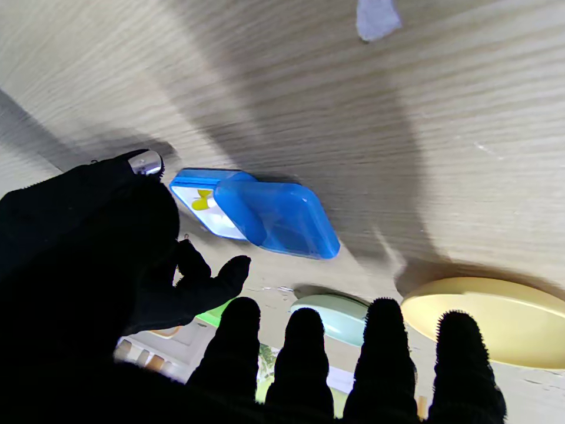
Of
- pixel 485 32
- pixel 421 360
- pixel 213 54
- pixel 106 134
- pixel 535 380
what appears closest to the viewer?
pixel 485 32

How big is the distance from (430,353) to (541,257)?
0.593 ft

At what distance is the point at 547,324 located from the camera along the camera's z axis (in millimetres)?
171

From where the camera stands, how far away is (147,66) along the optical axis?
13.1 centimetres

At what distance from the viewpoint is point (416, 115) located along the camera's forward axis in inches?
4.19

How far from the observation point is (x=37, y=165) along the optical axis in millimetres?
276

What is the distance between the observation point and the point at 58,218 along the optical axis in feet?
0.49

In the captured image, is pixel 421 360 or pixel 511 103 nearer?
pixel 511 103

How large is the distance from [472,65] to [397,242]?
0.318 feet

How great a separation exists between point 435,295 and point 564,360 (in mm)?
74

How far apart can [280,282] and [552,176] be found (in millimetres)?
209

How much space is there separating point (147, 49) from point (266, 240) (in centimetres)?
10.7

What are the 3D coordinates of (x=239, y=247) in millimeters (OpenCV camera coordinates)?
(-34, 28, 251)

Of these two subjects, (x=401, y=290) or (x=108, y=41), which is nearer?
(x=108, y=41)

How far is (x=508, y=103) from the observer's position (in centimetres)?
9.3

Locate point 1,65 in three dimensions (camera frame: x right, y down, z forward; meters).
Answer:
(-0.155, -0.081, 0.170)

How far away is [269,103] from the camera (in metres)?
0.12

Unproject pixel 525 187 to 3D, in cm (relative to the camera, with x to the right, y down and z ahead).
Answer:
(8.3, -0.8, 11.3)

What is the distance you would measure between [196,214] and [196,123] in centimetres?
6.9

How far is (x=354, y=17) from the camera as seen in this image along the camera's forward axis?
8.9cm

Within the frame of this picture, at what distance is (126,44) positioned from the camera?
12.6cm

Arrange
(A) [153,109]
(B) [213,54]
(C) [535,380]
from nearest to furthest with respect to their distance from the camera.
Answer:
(B) [213,54] → (A) [153,109] → (C) [535,380]
